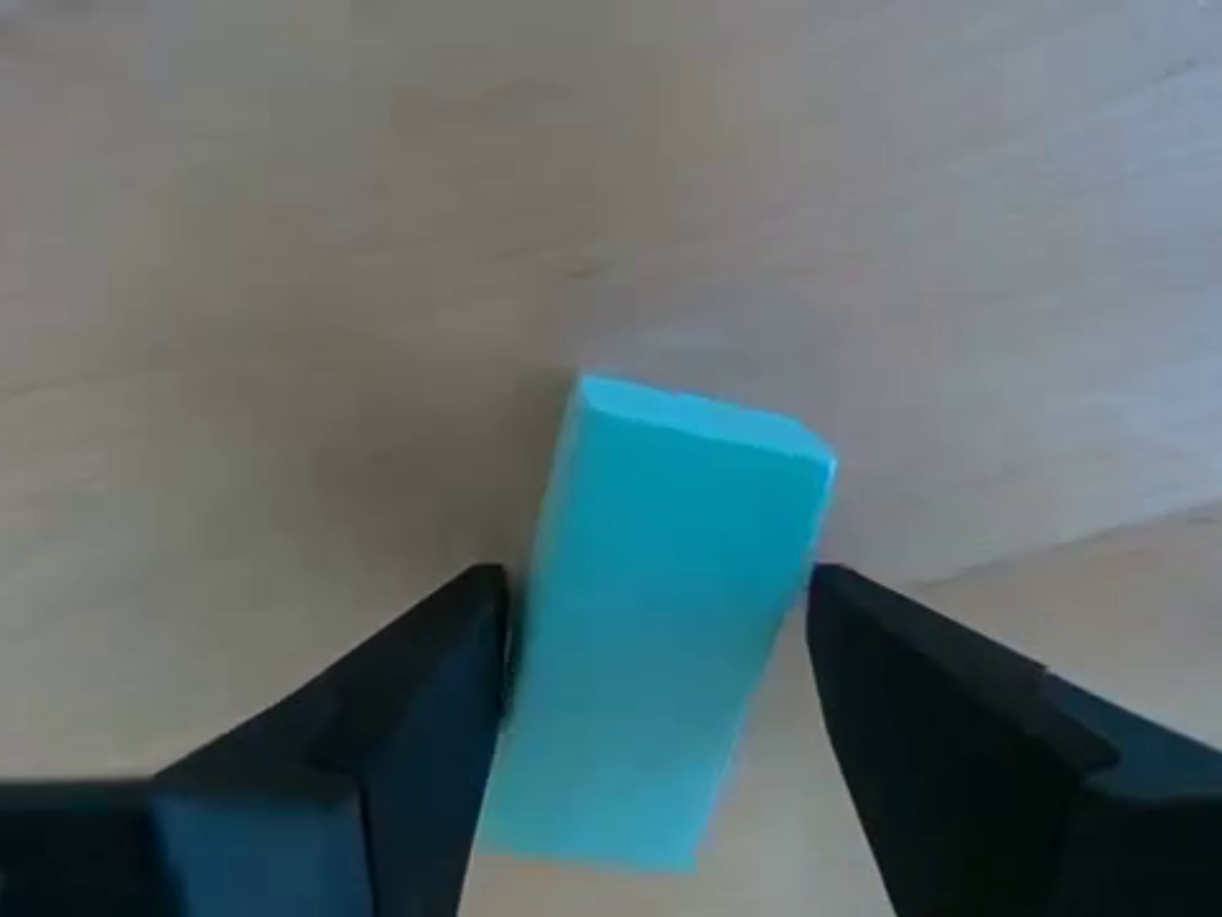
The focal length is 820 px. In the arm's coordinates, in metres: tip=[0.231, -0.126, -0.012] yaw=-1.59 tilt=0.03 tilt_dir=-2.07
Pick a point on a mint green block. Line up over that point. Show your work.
Mint green block: at (660, 625)
Where the gripper would land: (669, 599)
Offset right in the picture ≈ -0.002 m
Offset up in the picture ≈ 0.004 m
Picture right, in the arm's axes = (cos(yaw), sin(yaw)) = (cos(-1.59), sin(-1.59)) = (-0.019, -1.000)
Picture up, in the arm's axes = (-sin(yaw), cos(yaw)) = (1.000, -0.019)
Move = offset right × picture right + offset up × picture up = -0.002 × (-0.019, -1.000) + 0.004 × (1.000, -0.019) = (0.004, 0.002) m
Target = tip + move = (0.231, -0.126) + (0.004, 0.002) = (0.235, -0.124) m
Distance to move = √(0.004² + 0.002²) = 0.004 m
Lined up before moving (within 0.02 m)? 0.004 < 0.02, so yes
